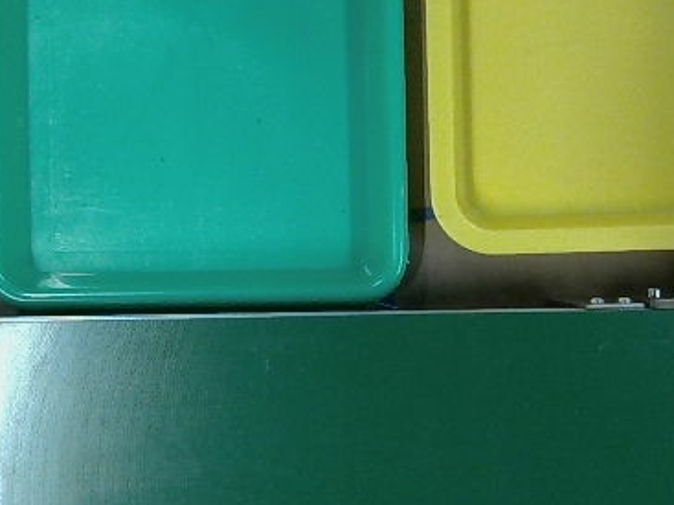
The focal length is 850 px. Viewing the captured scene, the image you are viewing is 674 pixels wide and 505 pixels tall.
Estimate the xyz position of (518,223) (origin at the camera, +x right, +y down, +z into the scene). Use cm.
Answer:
(11.0, -1.8, 52.1)

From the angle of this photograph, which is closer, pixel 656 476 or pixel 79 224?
pixel 656 476

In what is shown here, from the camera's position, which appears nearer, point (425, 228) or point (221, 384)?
point (221, 384)

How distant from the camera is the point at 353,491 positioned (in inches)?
18.05

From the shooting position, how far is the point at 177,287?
1.668 feet

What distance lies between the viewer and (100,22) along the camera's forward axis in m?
0.523

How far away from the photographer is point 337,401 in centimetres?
45.9

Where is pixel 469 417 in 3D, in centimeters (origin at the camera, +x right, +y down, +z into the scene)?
(7.1, 8.9, 45.9)

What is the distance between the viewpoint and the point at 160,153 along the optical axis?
0.524m

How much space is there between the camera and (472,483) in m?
0.459

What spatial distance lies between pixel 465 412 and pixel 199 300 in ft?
0.542

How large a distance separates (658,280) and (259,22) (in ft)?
0.953

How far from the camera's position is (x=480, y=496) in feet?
1.506

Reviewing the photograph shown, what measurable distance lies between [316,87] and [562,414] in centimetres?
23.9

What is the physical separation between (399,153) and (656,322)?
17.0cm

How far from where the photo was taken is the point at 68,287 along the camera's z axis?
51.4 cm

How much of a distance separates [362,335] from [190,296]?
0.359ft

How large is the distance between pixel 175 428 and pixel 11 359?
0.096m

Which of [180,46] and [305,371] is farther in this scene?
[180,46]

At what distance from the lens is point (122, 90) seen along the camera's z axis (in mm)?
523

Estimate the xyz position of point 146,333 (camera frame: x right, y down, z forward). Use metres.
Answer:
(-0.103, 0.044, 0.458)
